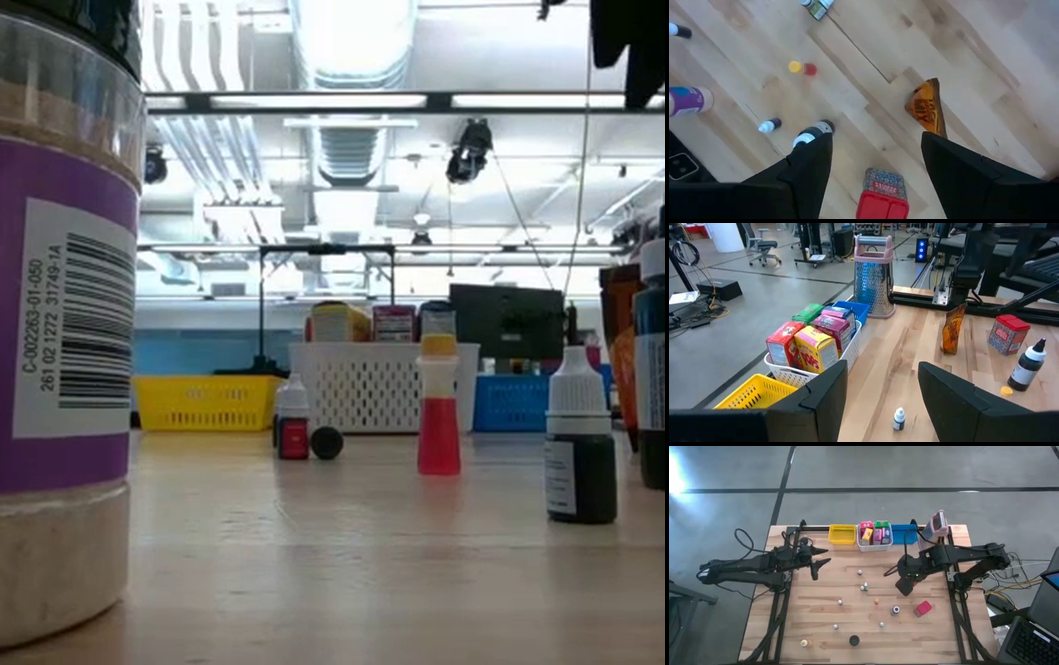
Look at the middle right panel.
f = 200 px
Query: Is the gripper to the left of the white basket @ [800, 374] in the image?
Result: nope
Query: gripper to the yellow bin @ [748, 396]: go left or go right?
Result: left
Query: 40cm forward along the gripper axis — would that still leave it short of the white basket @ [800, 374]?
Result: nope
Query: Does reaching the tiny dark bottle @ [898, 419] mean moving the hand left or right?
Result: right
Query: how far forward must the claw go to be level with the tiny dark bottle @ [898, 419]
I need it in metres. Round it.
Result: 0.16m
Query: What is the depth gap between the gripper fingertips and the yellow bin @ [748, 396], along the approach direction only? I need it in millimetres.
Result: 212mm
